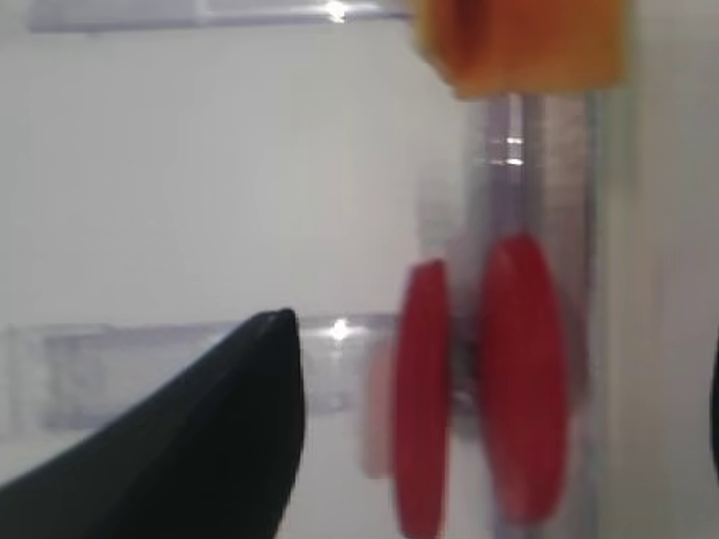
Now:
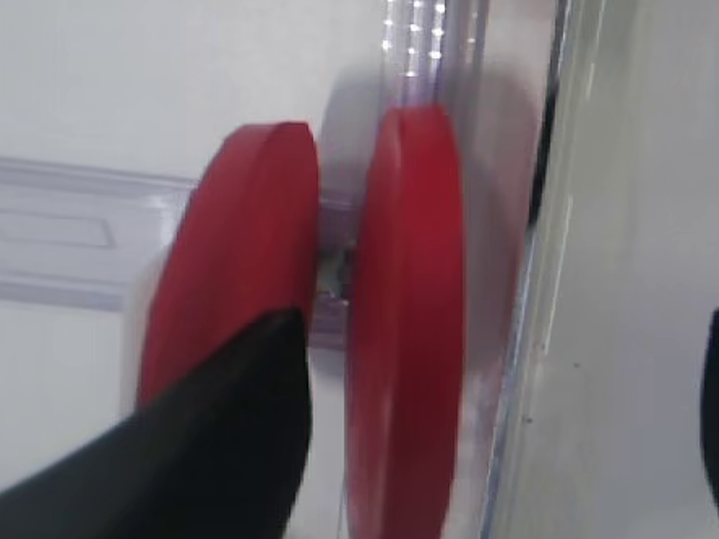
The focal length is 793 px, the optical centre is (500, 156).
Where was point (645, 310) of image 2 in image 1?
[682, 351]
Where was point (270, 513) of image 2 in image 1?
on the gripper
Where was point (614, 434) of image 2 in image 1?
[680, 447]
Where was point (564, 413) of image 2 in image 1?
[641, 437]
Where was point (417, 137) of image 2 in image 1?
[517, 250]
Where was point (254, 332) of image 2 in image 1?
on the gripper
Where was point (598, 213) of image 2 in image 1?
[635, 287]
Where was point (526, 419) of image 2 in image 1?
[615, 447]
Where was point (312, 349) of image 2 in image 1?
[457, 419]
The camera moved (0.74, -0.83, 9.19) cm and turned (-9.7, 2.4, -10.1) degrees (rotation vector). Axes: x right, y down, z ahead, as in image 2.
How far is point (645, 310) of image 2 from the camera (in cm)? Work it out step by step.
In image 1: (682, 351)
Lens distortion: small
With the camera's turn undone = (682, 351) rotated by (9.7, -2.4, 10.1) degrees = (619, 237)
Shift in y = 237 - 310 = -73 px
Pixels from centre = 237 - 156 = 81 px
Depth = (focal length × move down - pixels from centre × move ahead) / shift = (793 × (-0.83) - 81 × 9.19) / (-73) = (-658.19 - 744.39) / (-73) = -1402.58 / (-73) = 19.2 cm
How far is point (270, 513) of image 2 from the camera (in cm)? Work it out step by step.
In image 1: it moves with the camera, so can't triangulate
Depth ≈ 10.4 cm
